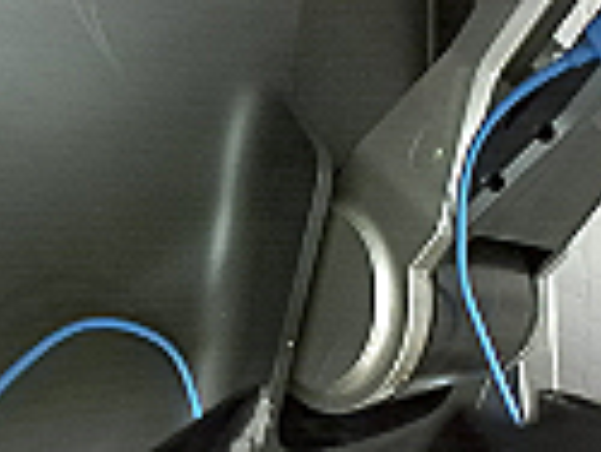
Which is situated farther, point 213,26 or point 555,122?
point 213,26

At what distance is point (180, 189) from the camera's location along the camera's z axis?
23.7 centimetres

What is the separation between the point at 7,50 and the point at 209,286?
5.65 inches

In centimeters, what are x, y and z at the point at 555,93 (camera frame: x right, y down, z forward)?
(11.1, -5.7, 18.4)

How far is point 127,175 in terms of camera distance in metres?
0.22

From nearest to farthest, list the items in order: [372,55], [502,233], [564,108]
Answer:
[564,108] → [502,233] → [372,55]

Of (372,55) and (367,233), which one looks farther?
(372,55)

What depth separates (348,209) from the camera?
0.766 ft

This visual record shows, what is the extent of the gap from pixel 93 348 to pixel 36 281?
1.69 inches

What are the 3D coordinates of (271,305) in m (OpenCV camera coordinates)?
(-0.016, 0.045, 0.246)

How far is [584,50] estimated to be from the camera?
0.14 meters

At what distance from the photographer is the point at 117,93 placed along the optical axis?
21.4 cm

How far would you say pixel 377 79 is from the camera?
373 mm

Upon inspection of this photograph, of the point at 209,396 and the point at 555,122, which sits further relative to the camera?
the point at 209,396

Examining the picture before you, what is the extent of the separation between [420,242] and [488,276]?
0.268 feet

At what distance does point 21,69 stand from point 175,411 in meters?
0.19

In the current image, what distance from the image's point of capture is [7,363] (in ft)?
0.64

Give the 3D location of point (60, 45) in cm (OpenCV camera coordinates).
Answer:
(-10.7, -8.0, 19.8)

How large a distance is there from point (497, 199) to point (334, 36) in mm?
206

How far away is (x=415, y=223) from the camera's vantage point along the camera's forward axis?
0.679 feet

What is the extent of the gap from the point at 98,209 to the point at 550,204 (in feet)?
0.76

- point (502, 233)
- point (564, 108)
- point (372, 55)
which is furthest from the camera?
point (372, 55)

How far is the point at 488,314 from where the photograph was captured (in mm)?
261
